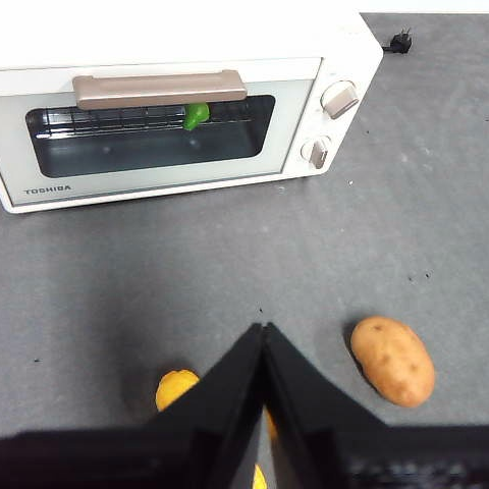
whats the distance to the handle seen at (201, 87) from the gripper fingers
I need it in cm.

30.5 cm

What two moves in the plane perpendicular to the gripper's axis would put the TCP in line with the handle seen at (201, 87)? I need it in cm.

5.1 cm to the left and 6.0 cm up

